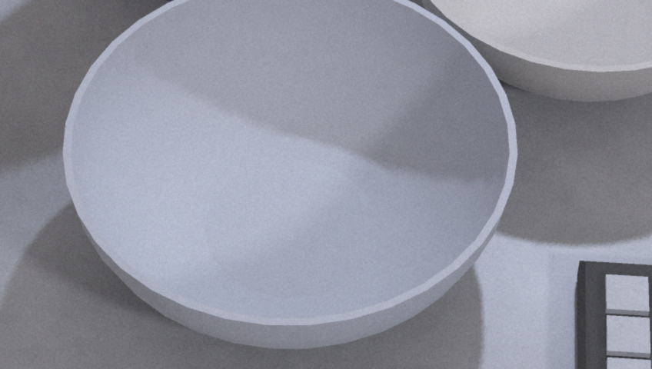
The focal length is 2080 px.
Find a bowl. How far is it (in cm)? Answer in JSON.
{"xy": [290, 164], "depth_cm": 84.3}
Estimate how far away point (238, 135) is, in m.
0.85
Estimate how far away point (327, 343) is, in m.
0.75
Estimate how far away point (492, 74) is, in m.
0.80
